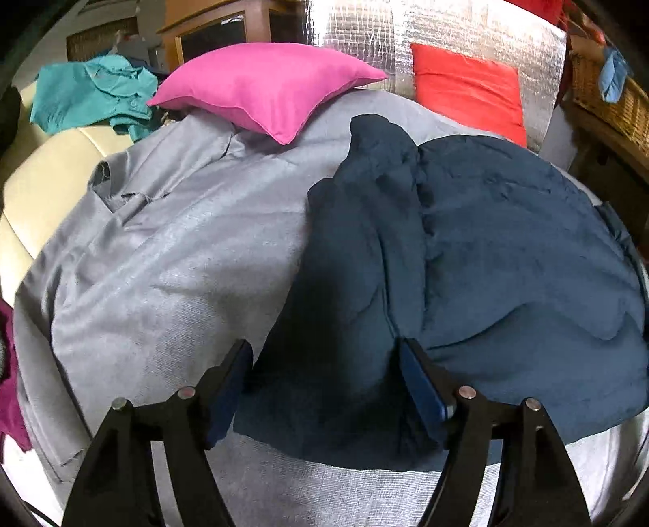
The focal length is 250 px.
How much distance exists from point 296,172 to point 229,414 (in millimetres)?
316

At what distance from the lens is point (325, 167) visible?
0.33 meters

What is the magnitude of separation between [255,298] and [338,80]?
420 mm

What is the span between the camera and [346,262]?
4.96 inches

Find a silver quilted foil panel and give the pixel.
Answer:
(357, 32)

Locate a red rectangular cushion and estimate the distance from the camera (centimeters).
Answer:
[466, 89], 51.0 centimeters

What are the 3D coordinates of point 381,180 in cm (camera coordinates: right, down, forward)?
(4.3, -7.3, 17.3)

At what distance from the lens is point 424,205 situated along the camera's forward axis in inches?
6.42

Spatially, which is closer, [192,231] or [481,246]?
[481,246]

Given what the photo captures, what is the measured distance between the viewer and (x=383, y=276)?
0.12 metres

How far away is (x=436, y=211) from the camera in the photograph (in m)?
0.16

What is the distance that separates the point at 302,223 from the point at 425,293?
0.16 meters

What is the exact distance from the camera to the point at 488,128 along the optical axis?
52.0 centimetres

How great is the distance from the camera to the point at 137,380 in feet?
0.50

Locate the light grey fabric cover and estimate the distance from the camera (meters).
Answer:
(175, 251), 0.233 meters

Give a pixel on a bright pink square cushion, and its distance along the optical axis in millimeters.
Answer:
[267, 89], 291 millimeters

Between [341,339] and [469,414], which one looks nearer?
[469,414]

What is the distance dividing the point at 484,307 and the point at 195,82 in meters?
0.52

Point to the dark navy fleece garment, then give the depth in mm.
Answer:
(486, 259), 127 mm

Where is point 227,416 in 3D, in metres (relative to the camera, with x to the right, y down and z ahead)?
(-0.036, 0.051, 0.076)

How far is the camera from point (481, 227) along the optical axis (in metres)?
0.14

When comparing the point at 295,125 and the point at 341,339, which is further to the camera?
the point at 295,125

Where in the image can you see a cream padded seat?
[36,170]
